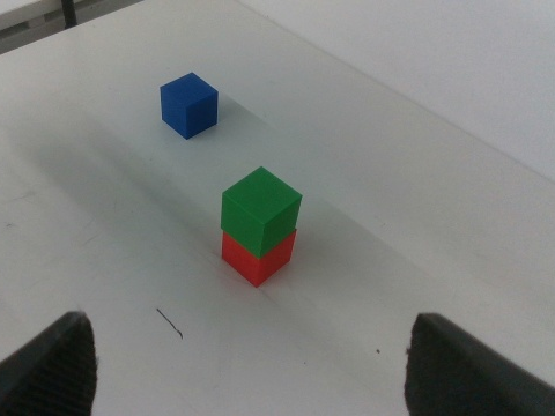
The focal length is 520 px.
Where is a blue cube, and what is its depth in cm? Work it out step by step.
Pixel: (189, 104)
Endpoints: (177, 79), (203, 131)
Apparent size = √((203 - 177)² + (131 - 79)²) = 58 px
Actual size ≈ 7.0 cm
Distance from the camera = focal length · actual size / apparent size = 520 · 7.0 / 58 = 62.8 cm
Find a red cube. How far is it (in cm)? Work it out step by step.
Pixel: (256, 262)
Endpoints: (223, 259), (290, 258)
Apparent size = √((290 - 223)² + (259 - 258)²) = 67 px
Actual size ≈ 6.8 cm
Distance from the camera = focal length · actual size / apparent size = 520 · 6.8 / 67 = 52.8 cm
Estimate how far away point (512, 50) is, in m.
0.604
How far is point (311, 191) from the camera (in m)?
0.607
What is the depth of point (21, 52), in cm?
76.3
